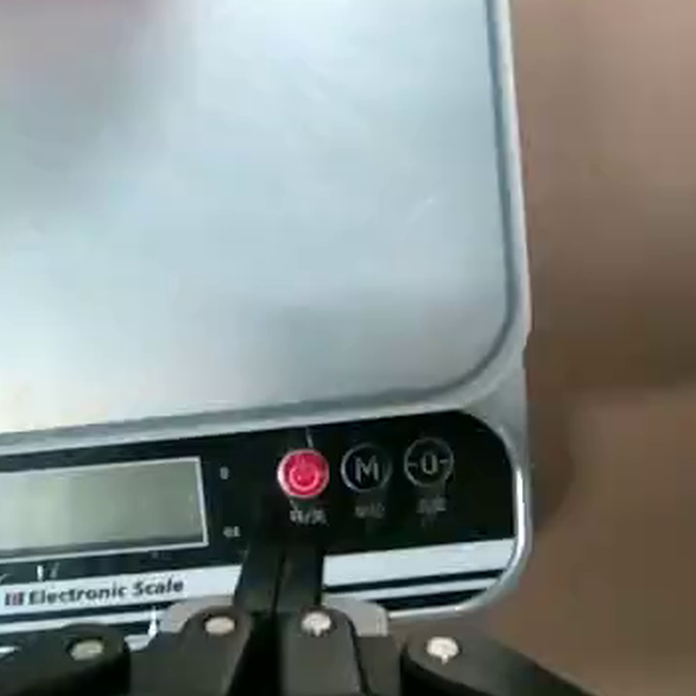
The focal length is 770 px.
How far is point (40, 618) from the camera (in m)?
0.178
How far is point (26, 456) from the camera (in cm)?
17.3
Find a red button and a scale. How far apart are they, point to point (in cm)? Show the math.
Red button: at (304, 472), depth ≈ 17.7 cm
Scale: at (160, 188), depth ≈ 15.5 cm
Offset across the image ≈ 6.8 cm
Depth offset = 17.7 - 15.5 = 2.2 cm
Total distance = √(offset across the image² + depth offset²) = √(6.8² + 2.2²) = 7.1 cm
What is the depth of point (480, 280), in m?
0.159
